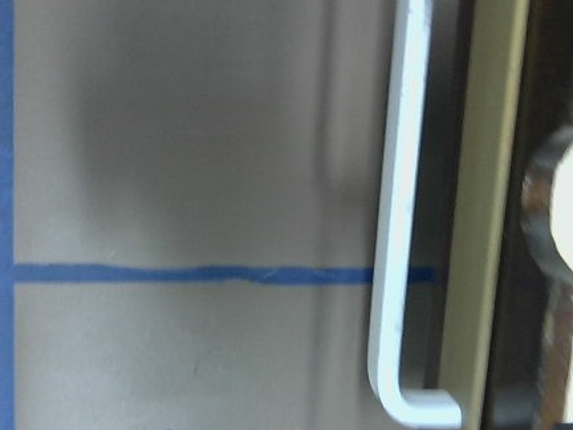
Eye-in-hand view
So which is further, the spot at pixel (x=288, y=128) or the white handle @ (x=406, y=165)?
the spot at pixel (x=288, y=128)
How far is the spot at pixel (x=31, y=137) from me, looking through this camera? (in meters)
around 0.305 meters
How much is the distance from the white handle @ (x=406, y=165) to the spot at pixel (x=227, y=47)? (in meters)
around 0.162 meters
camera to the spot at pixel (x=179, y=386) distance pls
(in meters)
around 0.340 meters
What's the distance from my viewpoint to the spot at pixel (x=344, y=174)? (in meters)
around 0.346 meters
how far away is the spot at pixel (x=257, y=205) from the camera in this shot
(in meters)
around 0.337 meters
